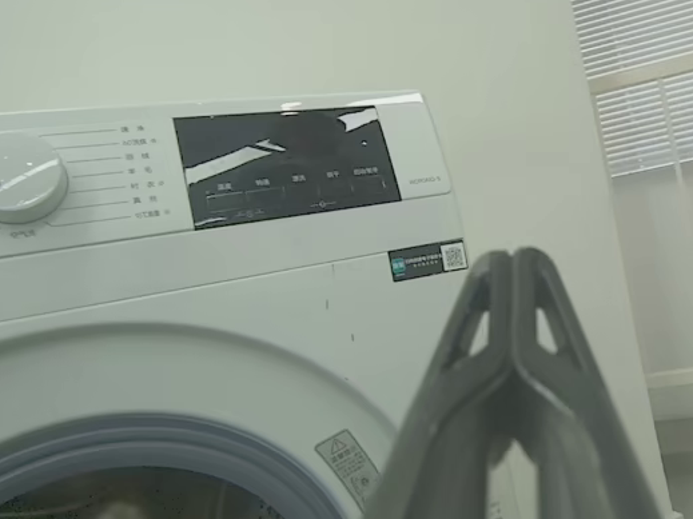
farther of pixel 310,160 and pixel 673,74: Pixel 673,74
sensor-to-pixel 686,32 distance: 1485 millimeters
dist pixel 218,274 to pixel 310,160: 106 millimeters
camera-to-pixel 355,279 distance: 508 millimeters
est. distance pixel 686,32 to pixel 144,162: 1483 millimeters
depth to pixel 67,235: 470 millimeters
